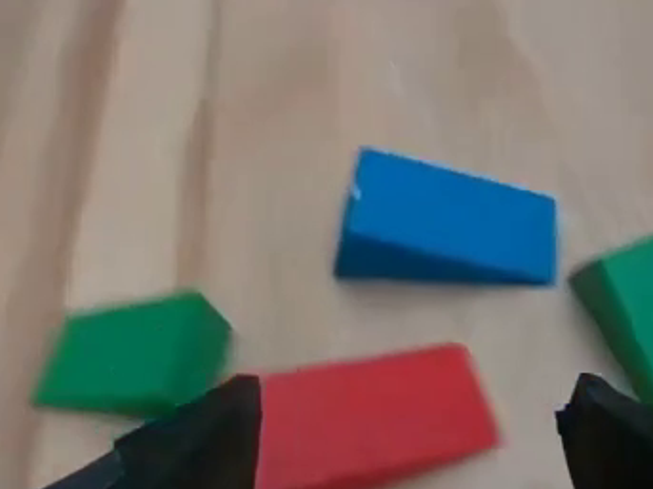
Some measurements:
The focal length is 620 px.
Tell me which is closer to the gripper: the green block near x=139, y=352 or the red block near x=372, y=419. the red block
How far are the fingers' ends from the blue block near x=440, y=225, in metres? roughly 0.07 m
